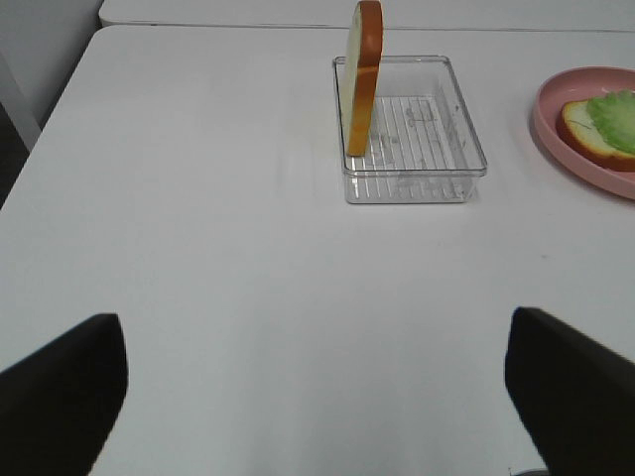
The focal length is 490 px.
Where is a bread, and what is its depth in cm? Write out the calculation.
Location: (576, 129)
Endpoints: (563, 106), (619, 170)
Apparent size = √((619 - 563)² + (170 - 106)²) = 85 px
Real size ≈ 9.1 cm
Depth = focal length × real size / apparent size = 490 × 9.1 / 85 = 52.5 cm
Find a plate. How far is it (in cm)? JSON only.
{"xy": [580, 83], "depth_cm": 59.0}
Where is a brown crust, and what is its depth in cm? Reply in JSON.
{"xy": [613, 163], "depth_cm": 50.2}
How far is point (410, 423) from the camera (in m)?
0.345
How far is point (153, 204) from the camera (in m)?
0.475
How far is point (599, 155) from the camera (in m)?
0.502
